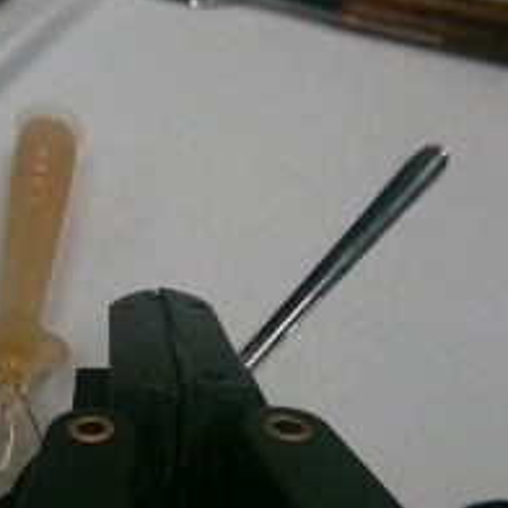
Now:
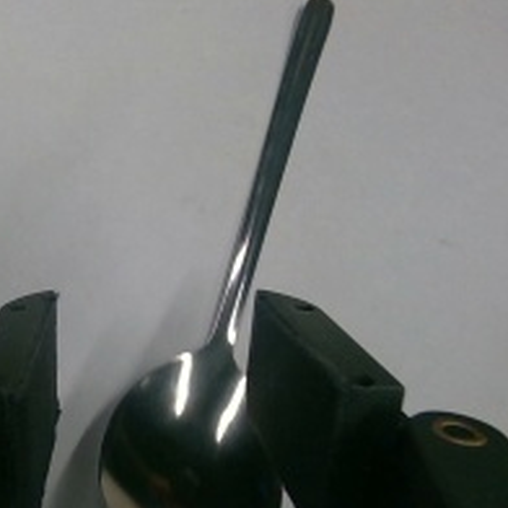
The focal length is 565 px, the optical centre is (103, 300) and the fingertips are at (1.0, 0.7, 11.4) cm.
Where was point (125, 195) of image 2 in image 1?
[261, 376]
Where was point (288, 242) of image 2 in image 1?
[434, 424]
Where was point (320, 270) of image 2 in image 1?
[472, 455]
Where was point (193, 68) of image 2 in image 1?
[313, 234]
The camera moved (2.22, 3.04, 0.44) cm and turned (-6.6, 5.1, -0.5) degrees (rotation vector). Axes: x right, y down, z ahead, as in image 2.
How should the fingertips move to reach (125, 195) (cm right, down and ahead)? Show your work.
In image 1: (261, 376)
Lens distortion: small
Without the rotation = (261, 376) rotated by (6.6, -5.1, 0.5) degrees = (206, 311)
Parallax in y = 311 - 195 = 116 px
Pixels from centre = 311 - 300 = 11 px
Depth = (focal length * move down - pixels from centre * move ahead) / parallax = (565 * 3.04 - 11 * 0.44) / 116 = (1717.6 - 4.84) / 116 = 1712.76 / 116 = 14.8 cm
Right of the camera = (x - centre x) * depth / focal length = (125 - 103) * 14.8 / 565 = 0.6 cm
Down from the camera = (y - centre y) * depth / focal length = (195 - 300) * 14.8 / 565 = -2.8 cm
From the fingertips = (right, down, depth) - fingertips = (0.6, -2.8, 14.8) - (1.0, 0.7, 11.4) = (-0.4, -3.5, 3.4) cm
If I closed now, would that point be between the fingertips? no
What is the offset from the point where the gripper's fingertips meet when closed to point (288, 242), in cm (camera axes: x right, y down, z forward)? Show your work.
In image 1: (434, 424)
Lens distortion: small
Without the rotation = (434, 424) rotated by (6.6, -5.1, 0.5) degrees = (364, 356)
Parallax in y = 356 - 242 = 114 px
Pixels from centre = 356 - 300 = 56 px
Depth = (focal length * move down - pixels from centre * move ahead) / parallax = (565 * 3.04 - 56 * 0.44) / 114 = (1717.6 - 24.64) / 114 = 1692.96 / 114 = 14.9 cm
Right of the camera = (x - centre x) * depth / focal length = (288 - 103) * 14.9 / 565 = 4.9 cm
Down from the camera = (y - centre y) * depth / focal length = (242 - 300) * 14.9 / 565 = -1.5 cm
From the fingertips = (right, down, depth) - fingertips = (4.9, -1.5, 14.9) - (1.0, 0.7, 11.4) = (3.9, -2.2, 3.5) cm
If I closed now, would that point be between the fingertips? no
